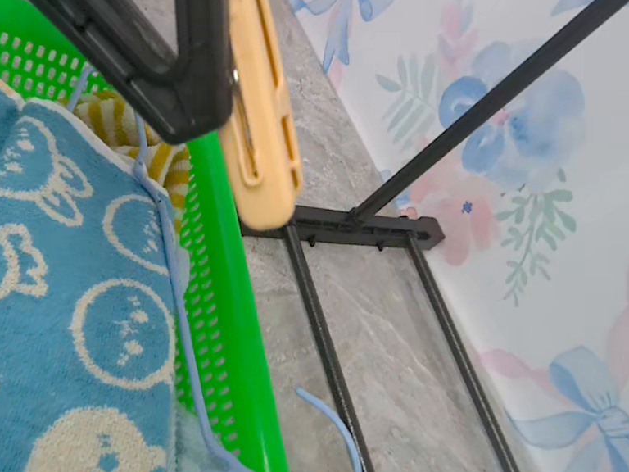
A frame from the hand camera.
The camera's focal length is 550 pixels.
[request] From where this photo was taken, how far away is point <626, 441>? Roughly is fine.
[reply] About 58 cm.
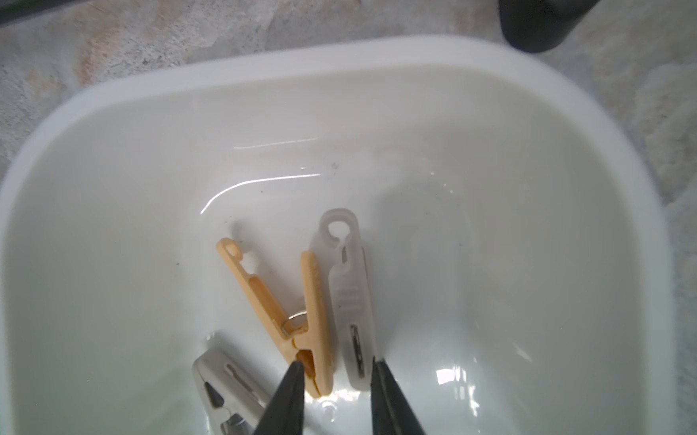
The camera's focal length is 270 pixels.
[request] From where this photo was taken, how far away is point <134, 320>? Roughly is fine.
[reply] About 10 cm.
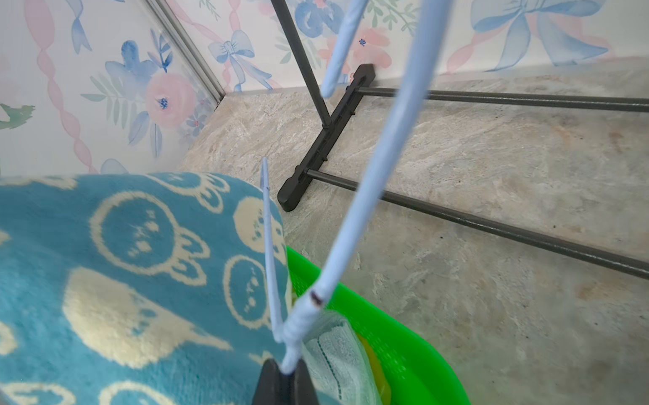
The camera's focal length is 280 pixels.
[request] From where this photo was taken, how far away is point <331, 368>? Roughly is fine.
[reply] About 22 cm.
